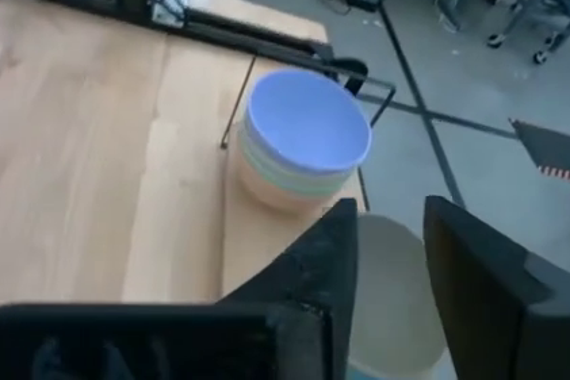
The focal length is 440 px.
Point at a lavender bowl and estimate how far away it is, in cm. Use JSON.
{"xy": [306, 123], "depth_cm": 51.0}
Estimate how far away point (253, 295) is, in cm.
6.0
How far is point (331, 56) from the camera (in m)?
0.898
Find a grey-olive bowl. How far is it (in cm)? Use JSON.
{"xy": [385, 300], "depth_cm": 40.4}
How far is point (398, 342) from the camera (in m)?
0.372
